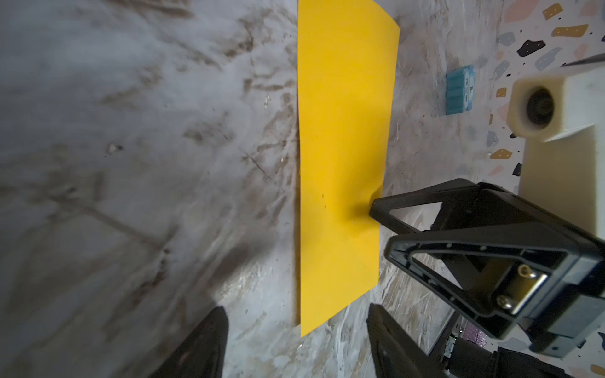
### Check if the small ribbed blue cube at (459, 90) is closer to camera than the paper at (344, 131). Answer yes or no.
No.

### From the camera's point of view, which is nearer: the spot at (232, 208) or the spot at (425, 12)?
The spot at (232, 208).

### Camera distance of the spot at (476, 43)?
35.3 cm.

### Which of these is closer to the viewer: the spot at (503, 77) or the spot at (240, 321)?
The spot at (240, 321).

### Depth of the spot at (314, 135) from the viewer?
12.8 cm.

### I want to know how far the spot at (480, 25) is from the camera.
35.7 cm.

